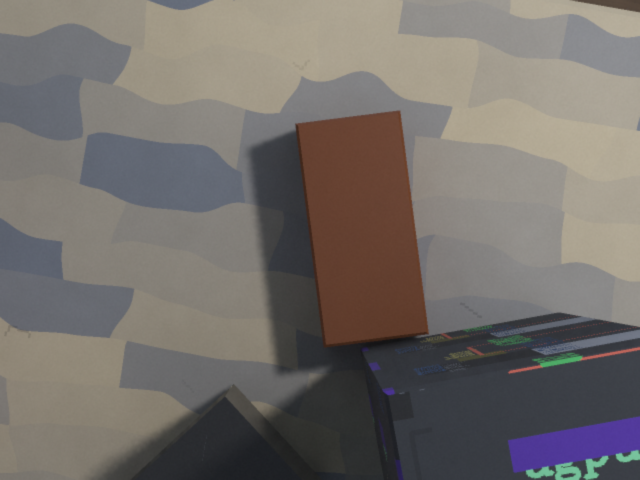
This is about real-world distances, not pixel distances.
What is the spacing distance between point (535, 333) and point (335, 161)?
0.324 feet

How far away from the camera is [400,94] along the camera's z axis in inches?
22.97

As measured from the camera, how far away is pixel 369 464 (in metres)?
0.582

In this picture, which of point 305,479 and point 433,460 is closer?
point 433,460

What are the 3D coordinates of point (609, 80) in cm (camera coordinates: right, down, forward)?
(8.8, -4.9, 58.4)

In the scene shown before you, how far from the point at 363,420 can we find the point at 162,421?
2.41 inches

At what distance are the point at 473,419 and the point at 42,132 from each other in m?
0.247

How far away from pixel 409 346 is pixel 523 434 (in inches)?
6.42

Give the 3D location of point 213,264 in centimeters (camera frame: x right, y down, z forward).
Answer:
(-3.2, 0.7, 58.3)

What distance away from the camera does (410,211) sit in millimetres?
558

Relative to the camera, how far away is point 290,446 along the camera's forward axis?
1.898ft

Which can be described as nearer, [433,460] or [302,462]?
[433,460]

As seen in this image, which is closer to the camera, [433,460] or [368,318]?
[433,460]

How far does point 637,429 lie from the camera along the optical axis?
1.232ft

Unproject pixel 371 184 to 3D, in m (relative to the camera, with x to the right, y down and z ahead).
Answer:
(0.015, -0.016, 0.558)

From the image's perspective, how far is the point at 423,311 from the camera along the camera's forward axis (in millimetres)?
557

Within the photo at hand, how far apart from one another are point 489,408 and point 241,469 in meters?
0.163

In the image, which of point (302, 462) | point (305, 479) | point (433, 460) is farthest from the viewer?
point (302, 462)

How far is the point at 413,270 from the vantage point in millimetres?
558

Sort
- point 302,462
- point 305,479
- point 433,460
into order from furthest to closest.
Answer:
point 302,462 > point 305,479 > point 433,460

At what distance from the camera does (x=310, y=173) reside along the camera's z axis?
1.830ft

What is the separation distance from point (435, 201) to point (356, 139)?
0.129 feet

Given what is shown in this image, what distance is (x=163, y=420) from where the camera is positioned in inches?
22.91
